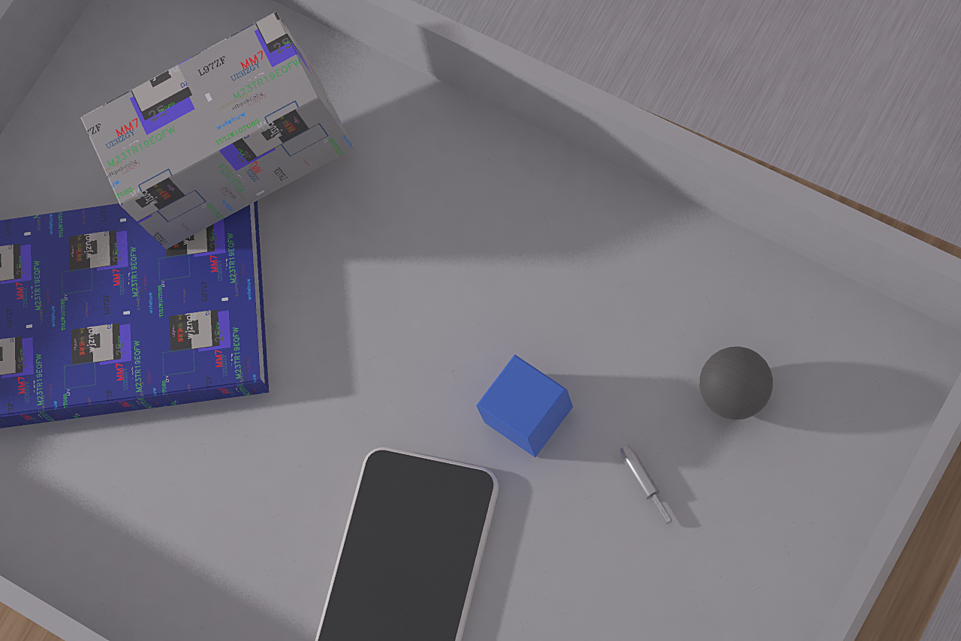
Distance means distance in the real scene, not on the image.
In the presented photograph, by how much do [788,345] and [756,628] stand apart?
0.523 feet

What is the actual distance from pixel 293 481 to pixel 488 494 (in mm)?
113

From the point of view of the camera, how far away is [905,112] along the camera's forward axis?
80.89 inches

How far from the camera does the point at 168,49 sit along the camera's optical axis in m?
1.29

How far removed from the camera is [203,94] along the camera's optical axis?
1.16 metres

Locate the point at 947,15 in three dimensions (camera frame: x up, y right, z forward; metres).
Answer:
(0.301, 0.461, 2.082)

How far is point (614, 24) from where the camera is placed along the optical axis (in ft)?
6.99

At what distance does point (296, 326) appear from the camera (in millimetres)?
1216

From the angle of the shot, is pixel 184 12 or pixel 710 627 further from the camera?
pixel 184 12

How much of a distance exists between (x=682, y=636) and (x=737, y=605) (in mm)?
34

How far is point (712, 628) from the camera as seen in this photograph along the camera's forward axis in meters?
1.12

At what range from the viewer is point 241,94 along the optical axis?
3.784 feet

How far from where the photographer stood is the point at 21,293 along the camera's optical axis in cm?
122.3

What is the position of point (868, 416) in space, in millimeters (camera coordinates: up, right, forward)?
(-53, 211, 1151)

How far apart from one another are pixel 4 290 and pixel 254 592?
233 mm

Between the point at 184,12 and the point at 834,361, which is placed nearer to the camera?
the point at 834,361

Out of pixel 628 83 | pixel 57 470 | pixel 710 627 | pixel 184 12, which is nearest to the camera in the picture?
pixel 710 627
